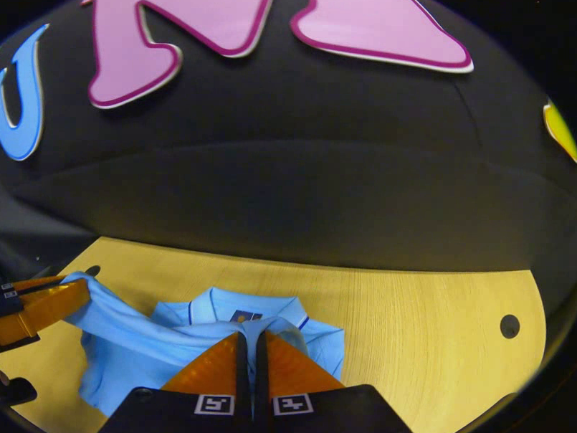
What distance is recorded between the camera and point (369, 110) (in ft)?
0.529

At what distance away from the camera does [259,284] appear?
351 mm

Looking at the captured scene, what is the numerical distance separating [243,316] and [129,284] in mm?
253

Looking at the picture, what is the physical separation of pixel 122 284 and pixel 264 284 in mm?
289

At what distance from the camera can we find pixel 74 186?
28.2 cm

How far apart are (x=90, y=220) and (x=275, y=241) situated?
0.433m

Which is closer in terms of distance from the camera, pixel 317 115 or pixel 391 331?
pixel 317 115

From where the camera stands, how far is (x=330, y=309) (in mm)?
300

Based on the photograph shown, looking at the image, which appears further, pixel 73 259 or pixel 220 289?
pixel 73 259

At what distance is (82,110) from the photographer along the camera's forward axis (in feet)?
0.535

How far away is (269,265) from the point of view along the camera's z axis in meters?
0.387

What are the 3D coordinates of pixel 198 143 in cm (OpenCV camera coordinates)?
(-8.7, -8.5, 20.7)

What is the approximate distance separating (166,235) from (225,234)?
0.130m

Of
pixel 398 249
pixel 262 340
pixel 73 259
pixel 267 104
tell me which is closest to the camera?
pixel 262 340

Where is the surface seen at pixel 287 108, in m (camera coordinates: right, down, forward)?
(0.003, -0.101, 0.172)

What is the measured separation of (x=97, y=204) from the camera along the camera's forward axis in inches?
12.64

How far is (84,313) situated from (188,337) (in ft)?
0.367

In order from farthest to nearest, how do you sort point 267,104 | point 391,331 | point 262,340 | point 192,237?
1. point 192,237
2. point 391,331
3. point 267,104
4. point 262,340

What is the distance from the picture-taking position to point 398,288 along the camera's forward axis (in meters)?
0.317

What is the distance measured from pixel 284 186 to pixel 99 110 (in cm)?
23.7

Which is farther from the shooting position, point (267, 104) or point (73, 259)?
point (73, 259)

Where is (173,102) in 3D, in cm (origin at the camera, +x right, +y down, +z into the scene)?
(-10.1, -12.4, 17.1)

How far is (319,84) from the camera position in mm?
152
